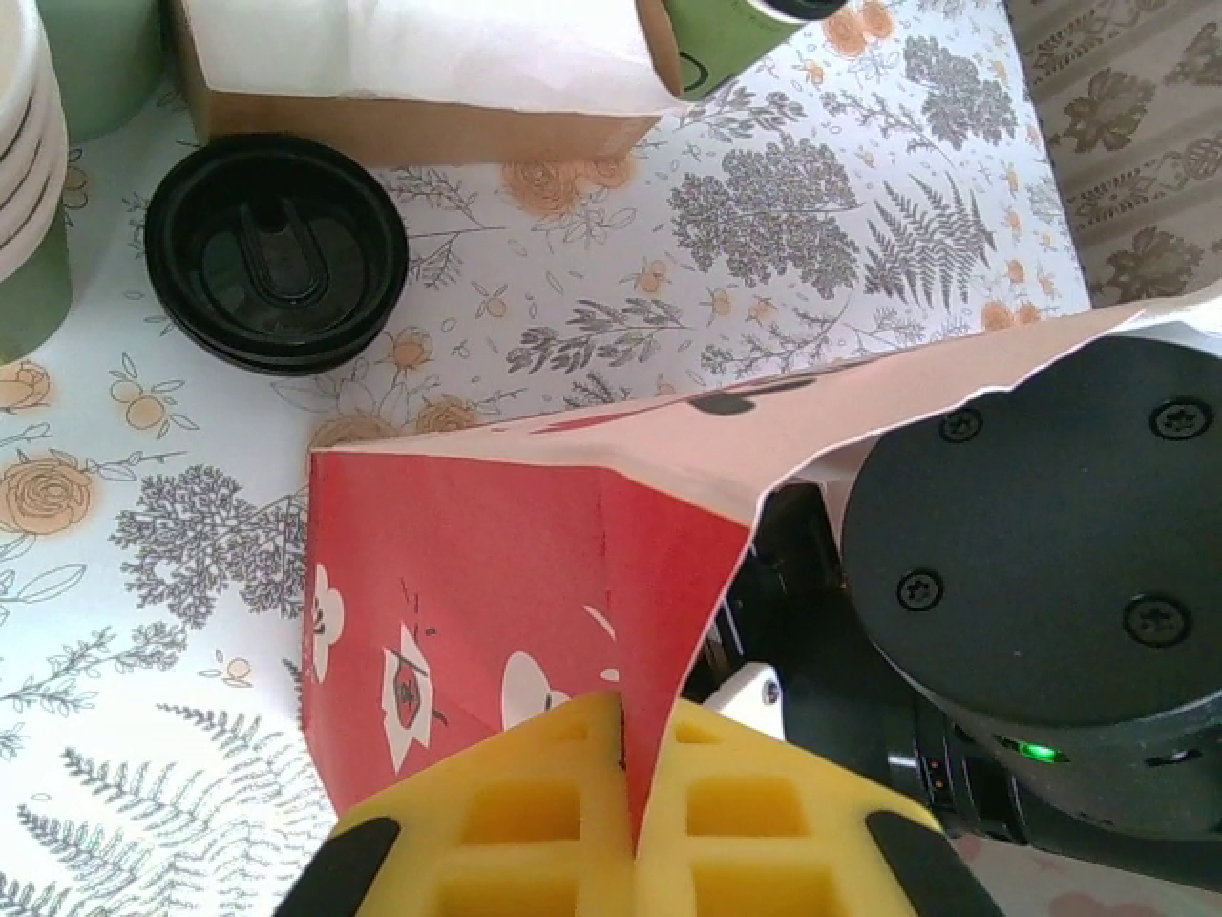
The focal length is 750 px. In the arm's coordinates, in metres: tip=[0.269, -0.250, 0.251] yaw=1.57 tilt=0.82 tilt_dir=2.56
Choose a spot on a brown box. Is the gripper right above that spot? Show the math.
Brown box: pixel (379, 132)
Going straight down, the gripper lands at: (481, 695)
Offset right in the picture: about 0.000 m
Offset up in the picture: about 0.212 m
Picture right, in the arm's axes = (cos(yaw), sin(yaw)) = (cos(1.57), sin(1.57)) = (0.001, 1.000)
Picture up, in the arm's axes = (-sin(yaw), cos(yaw)) = (-1.000, 0.001)
Move = offset right * picture right + offset up * picture up = 0.000 * (0.001, 1.000) + 0.212 * (-1.000, 0.001) = (-0.212, 0.000) m
Target = tip + move = (0.269, -0.250) + (-0.212, 0.000) = (0.057, -0.250) m
Distance to move = sqrt((-0.212)^2 + 0.000^2) = 0.212 m
Lined up (within 0.02 m)? 0.212 >= 0.02, so no
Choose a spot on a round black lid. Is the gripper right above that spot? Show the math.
Round black lid: pixel (273, 237)
Going straight down, the gripper lands at: (481, 695)
Offset right in the picture: about -0.035 m
Offset up in the picture: about 0.162 m
Picture right, in the arm's axes = (cos(yaw), sin(yaw)) = (cos(1.57), sin(1.57)) = (0.001, 1.000)
Picture up, in the arm's axes = (-sin(yaw), cos(yaw)) = (-1.000, 0.001)
Move = offset right * picture right + offset up * picture up = -0.035 * (0.001, 1.000) + 0.162 * (-1.000, 0.001) = (-0.162, -0.035) m
Target = tip + move = (0.269, -0.250) + (-0.162, -0.035) = (0.107, -0.285) m
Distance to move = sqrt((-0.162)^2 + (-0.035)^2) = 0.166 m
Lined up (within 0.02 m)? 0.166 >= 0.02, so no
